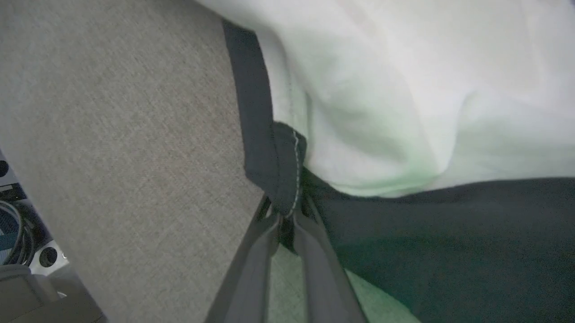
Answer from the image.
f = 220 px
<question>what is distance of the surface at (193, 142) to the camera
Reply in plain English.</question>
<answer>About 105 mm from the camera.</answer>
<question>From this vantage point, how far off is the surface at (231, 137)? Reply in plain English.</question>
<answer>I'd say 105 mm.</answer>
<question>Estimate the camera's range to the surface at (179, 134). Reply in plain English.</question>
<answer>Estimated at 105 mm.</answer>
